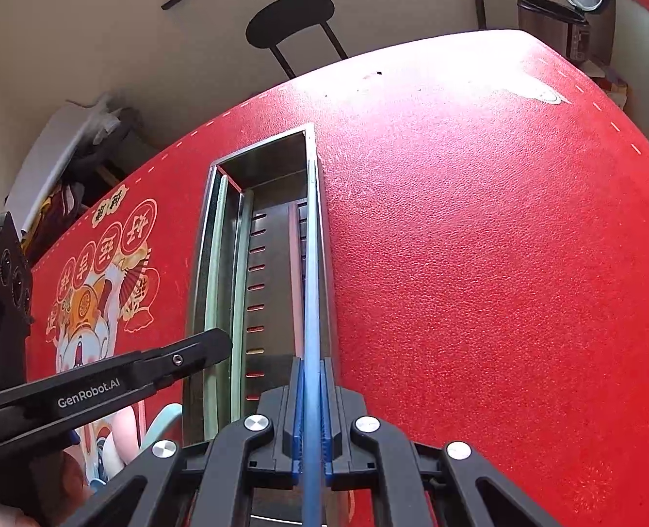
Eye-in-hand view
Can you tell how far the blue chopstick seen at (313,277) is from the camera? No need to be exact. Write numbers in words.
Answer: one hundred forty-seven millimetres
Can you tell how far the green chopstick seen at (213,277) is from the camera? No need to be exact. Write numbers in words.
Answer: two hundred one millimetres
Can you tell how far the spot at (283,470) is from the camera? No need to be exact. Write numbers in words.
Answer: sixty-one millimetres
